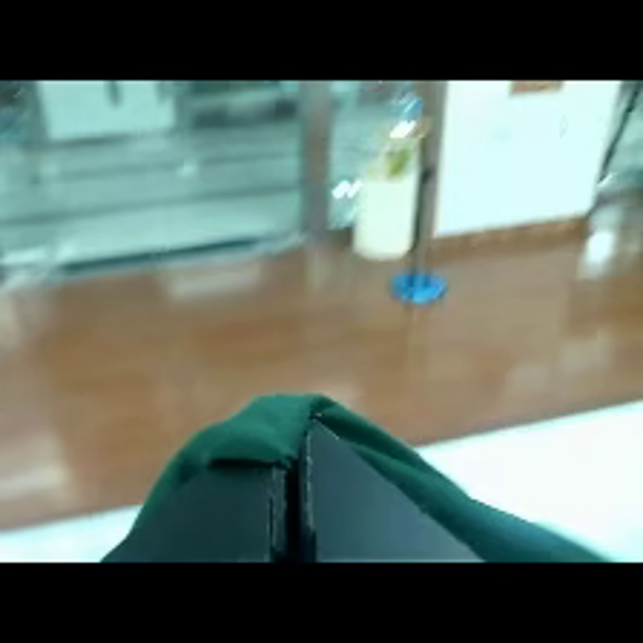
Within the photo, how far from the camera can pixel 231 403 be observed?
1076 mm

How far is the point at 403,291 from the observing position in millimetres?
1344

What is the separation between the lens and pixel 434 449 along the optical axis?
3.280 ft
